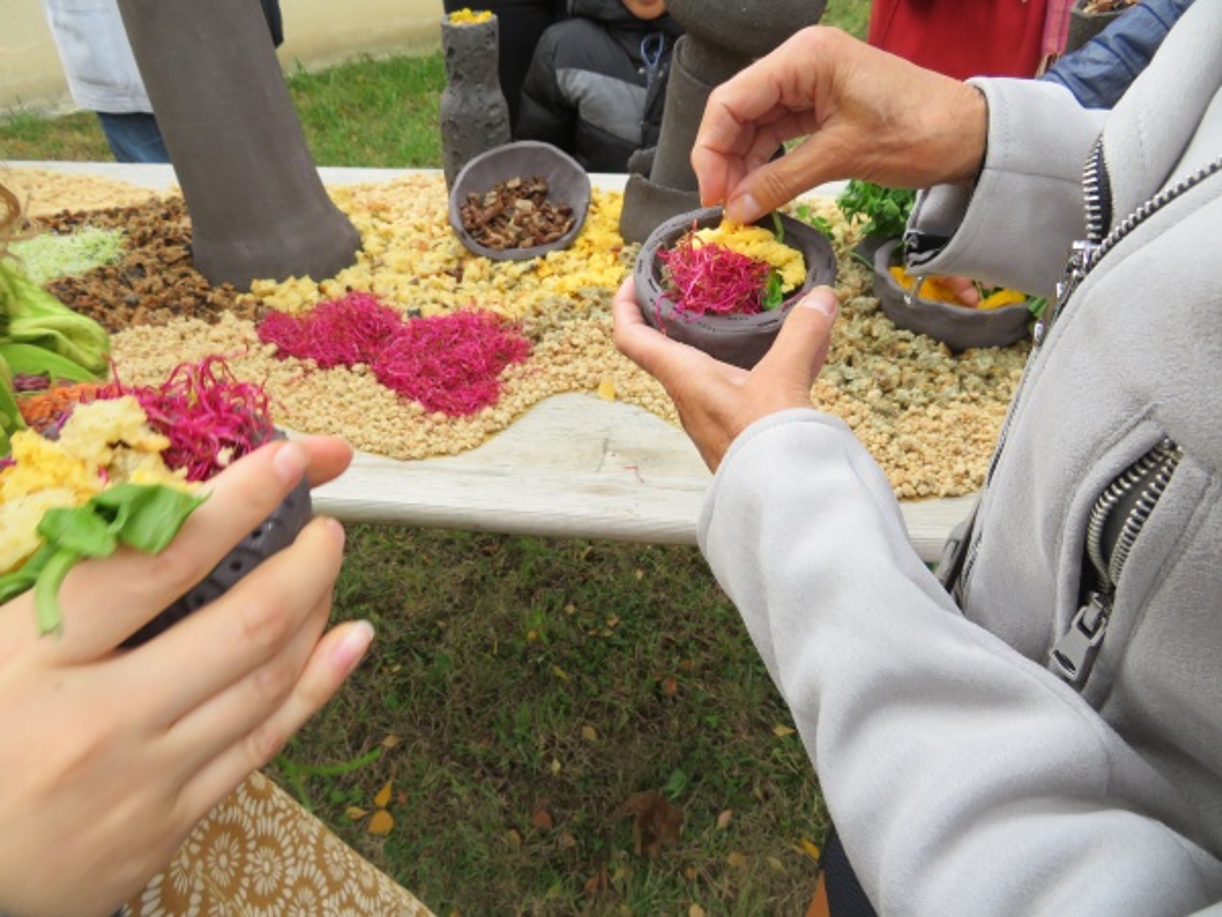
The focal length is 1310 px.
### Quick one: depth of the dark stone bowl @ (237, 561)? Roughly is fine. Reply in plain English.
Relative to the camera, the dark stone bowl @ (237, 561) sits at a depth of 57 cm.

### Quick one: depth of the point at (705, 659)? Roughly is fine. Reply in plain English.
Relative to the camera, the point at (705, 659) sits at a depth of 119 cm.

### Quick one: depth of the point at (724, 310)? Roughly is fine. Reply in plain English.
Relative to the camera, the point at (724, 310) sits at a depth of 84 cm.

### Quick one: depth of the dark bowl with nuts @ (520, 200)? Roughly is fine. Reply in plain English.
Relative to the camera, the dark bowl with nuts @ (520, 200) sits at a depth of 133 cm.

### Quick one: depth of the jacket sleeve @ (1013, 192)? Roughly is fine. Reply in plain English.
Relative to the camera, the jacket sleeve @ (1013, 192) sits at a depth of 74 cm.

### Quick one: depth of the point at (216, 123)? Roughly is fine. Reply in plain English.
Relative to the camera, the point at (216, 123) sits at a depth of 119 cm.

